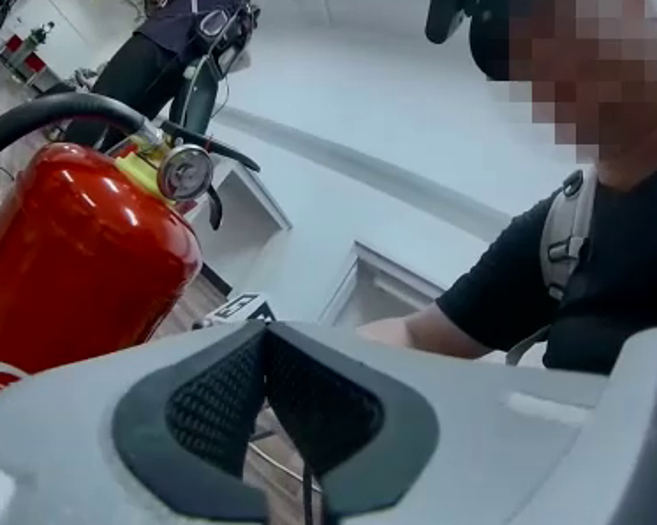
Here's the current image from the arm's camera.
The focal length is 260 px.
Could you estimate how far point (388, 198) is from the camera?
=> 76 in.
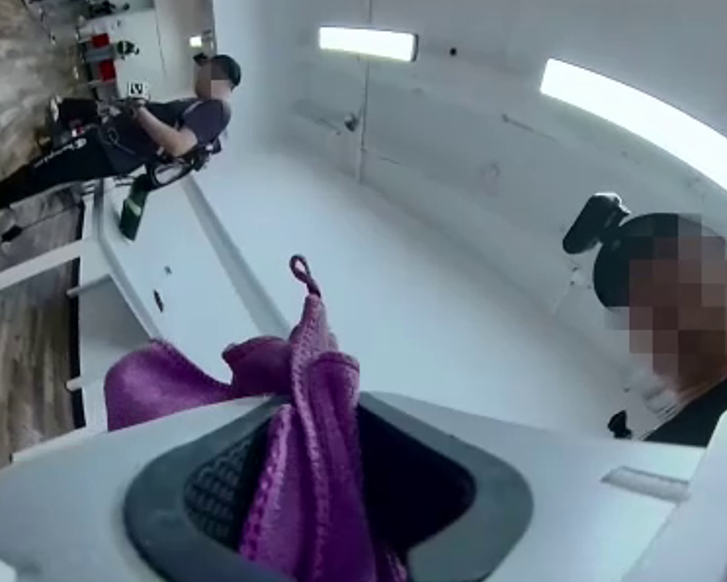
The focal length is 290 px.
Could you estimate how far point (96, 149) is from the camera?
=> 36 in.
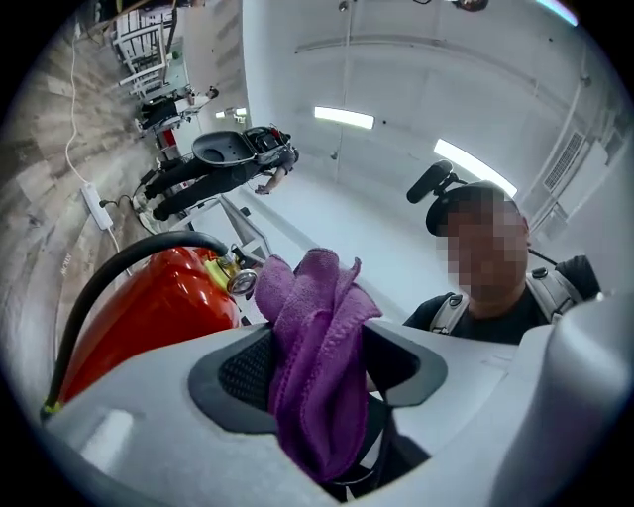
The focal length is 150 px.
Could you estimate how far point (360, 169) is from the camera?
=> 109 in.
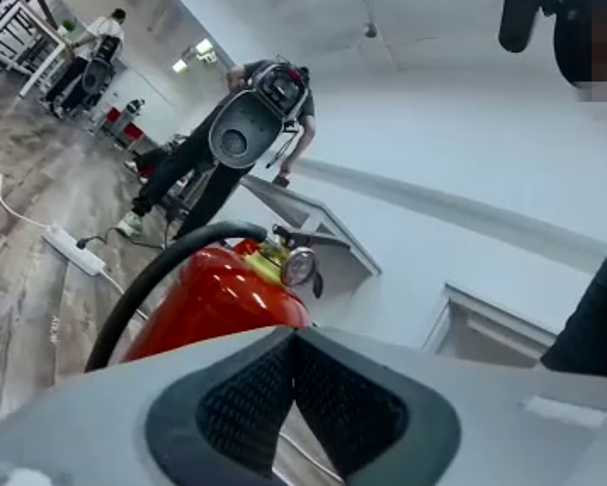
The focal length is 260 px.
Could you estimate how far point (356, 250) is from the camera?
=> 64 in.
